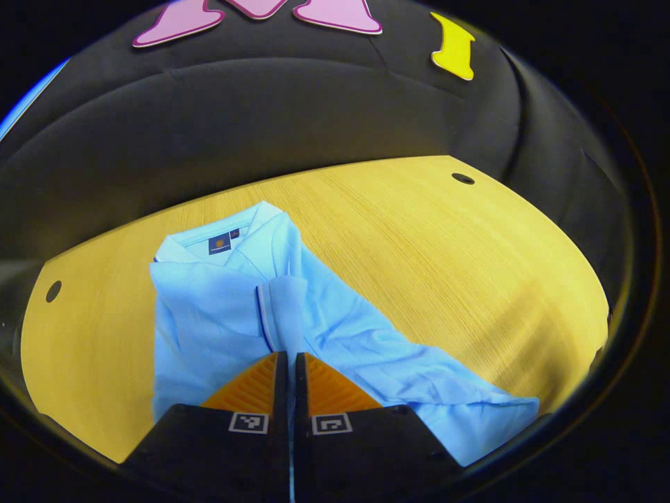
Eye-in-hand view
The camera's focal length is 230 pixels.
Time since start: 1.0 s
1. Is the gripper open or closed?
The gripper is closed.
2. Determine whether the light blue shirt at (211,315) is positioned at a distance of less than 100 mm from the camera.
No
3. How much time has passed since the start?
1.0 seconds
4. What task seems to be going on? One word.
Folding
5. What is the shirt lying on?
The shirt is lying on a wooden table.
